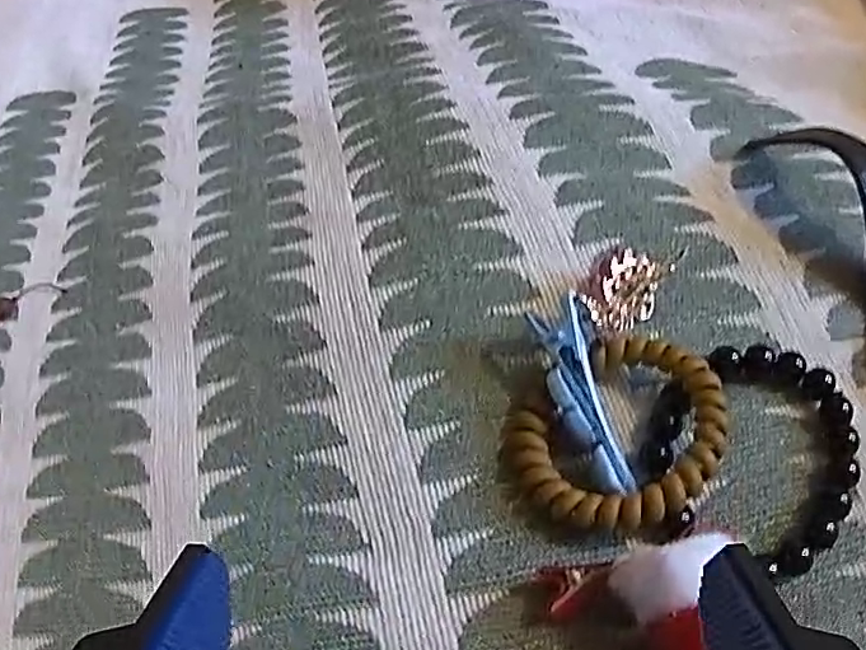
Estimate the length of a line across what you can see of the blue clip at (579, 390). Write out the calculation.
Physical span ≈ 4.6 cm
Edges: (558, 318), (611, 492)
Span in pixels = √((611 - 558)² + (492 - 318)²) = 182 px
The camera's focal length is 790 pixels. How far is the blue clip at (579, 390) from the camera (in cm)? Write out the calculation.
Distance from the camera = focal length × physical span / span in pixels = 790 × 4.6 / 182 = 20.0 cm
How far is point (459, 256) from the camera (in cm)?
23.7
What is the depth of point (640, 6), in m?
0.345
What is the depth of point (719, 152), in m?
0.261
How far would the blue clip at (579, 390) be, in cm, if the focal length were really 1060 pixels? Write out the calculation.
Distance from the camera = focal length × physical span / span in pixels = 1060 × 4.6 / 182 = 26.8 cm
